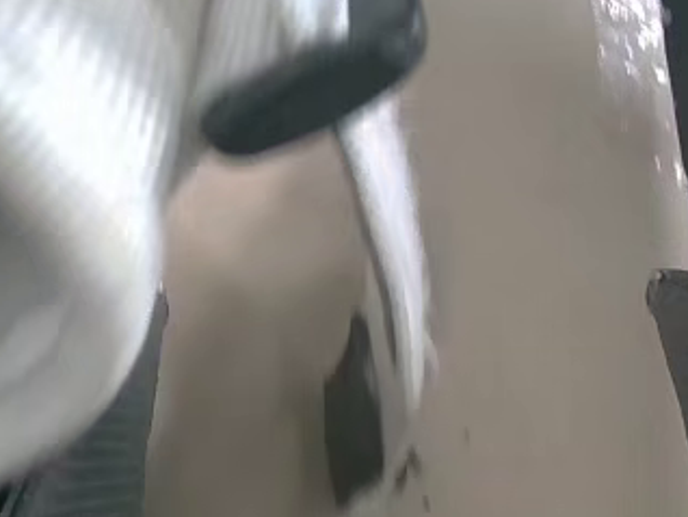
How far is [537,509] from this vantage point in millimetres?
127

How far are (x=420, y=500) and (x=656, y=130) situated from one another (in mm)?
141

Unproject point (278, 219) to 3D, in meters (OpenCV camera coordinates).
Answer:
(-0.011, -0.006, 0.138)

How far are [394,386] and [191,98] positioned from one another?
7.2 centimetres

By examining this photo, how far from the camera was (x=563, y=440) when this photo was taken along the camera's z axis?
13.8cm

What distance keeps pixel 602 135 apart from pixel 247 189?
104 millimetres

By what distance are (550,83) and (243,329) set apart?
0.397ft

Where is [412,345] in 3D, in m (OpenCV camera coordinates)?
(0.009, 0.011, 0.108)

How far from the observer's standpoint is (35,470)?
6.2cm

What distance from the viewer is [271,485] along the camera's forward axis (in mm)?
109

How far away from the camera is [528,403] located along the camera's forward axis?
0.457 feet

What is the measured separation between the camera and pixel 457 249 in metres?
0.155

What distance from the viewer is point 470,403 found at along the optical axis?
0.438ft

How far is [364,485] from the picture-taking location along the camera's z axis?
116mm

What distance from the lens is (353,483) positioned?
115mm

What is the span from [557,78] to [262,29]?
0.162m

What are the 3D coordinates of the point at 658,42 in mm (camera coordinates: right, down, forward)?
(94, -64, 255)
